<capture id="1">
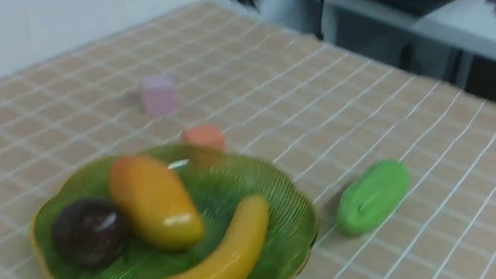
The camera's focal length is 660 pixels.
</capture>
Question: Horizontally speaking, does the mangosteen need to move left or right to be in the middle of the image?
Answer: Right

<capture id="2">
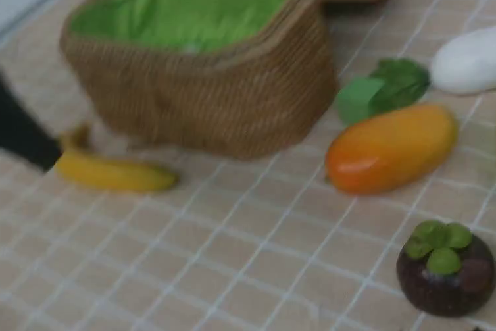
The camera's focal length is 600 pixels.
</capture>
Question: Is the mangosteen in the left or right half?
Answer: Right

